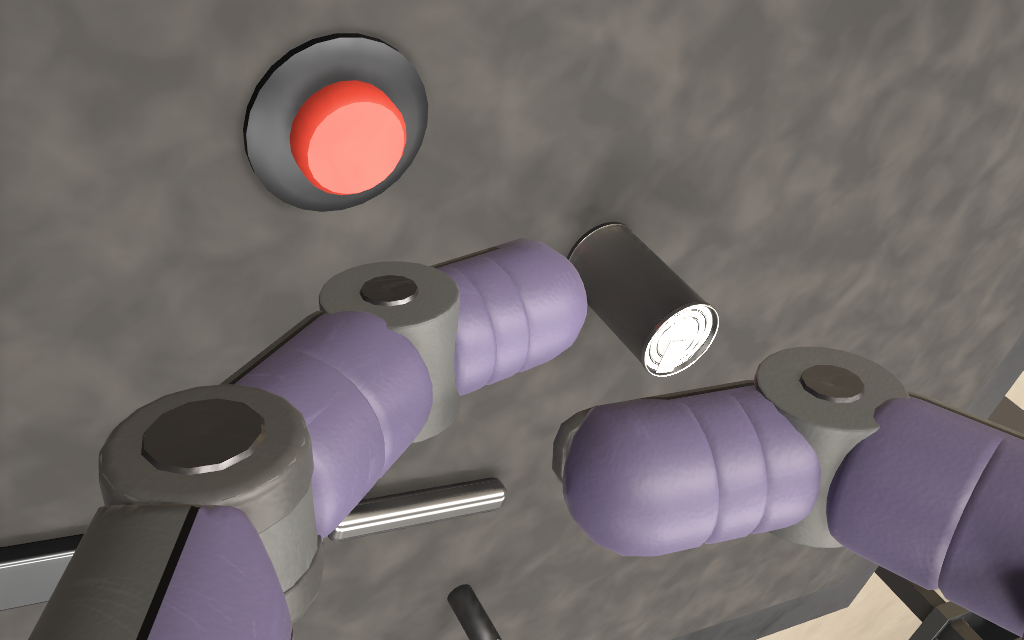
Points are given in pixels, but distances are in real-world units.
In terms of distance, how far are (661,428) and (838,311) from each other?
76.3 centimetres

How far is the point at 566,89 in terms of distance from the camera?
1.705 feet

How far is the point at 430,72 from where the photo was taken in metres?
0.47

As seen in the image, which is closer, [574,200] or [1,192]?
[1,192]

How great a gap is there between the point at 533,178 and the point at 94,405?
0.27 m

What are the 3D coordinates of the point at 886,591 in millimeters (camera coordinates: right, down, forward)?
(1714, 1243, 4384)

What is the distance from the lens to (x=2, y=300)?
17.04 inches

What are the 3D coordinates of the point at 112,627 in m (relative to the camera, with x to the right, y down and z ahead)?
(-0.029, 0.022, 0.070)

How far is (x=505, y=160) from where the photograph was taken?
1.736 feet

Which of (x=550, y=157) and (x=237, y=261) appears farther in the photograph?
(x=550, y=157)

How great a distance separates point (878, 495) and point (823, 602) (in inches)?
50.63

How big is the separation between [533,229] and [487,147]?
7.3 cm

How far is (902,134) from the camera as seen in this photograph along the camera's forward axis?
701mm

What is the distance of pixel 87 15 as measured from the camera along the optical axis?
0.38 meters

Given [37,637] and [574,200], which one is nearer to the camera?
[37,637]

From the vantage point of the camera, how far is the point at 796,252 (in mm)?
726

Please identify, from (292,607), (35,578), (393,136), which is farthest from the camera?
(35,578)

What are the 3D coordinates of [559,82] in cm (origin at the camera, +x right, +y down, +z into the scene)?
(2.6, -12.8, 51.4)

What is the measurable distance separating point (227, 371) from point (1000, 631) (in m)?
1.85

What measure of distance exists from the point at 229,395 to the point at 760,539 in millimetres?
1003

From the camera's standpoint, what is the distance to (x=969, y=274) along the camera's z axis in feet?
2.92

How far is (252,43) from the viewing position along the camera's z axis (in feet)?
1.37

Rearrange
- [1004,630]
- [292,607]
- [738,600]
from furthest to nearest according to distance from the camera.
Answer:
[1004,630]
[738,600]
[292,607]
